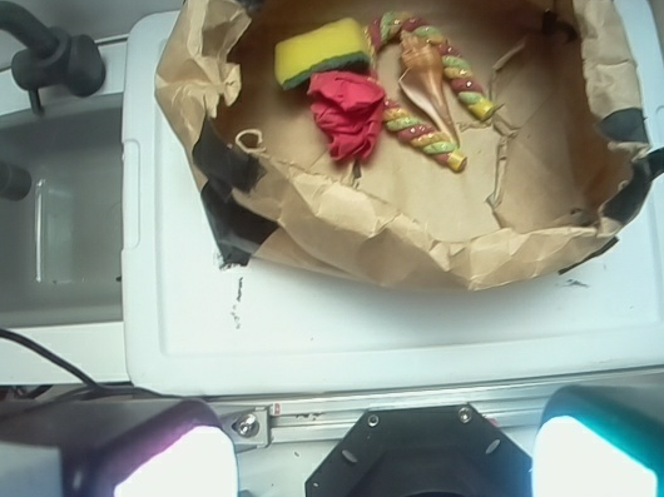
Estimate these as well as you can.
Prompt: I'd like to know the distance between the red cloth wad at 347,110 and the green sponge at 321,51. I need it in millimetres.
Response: They're about 47 mm apart.

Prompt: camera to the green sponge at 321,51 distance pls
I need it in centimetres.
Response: Close to 26.0 cm.

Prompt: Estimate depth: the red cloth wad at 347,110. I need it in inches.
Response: 9.9 in.

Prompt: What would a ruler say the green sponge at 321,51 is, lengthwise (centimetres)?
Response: Probably 6.5 cm.

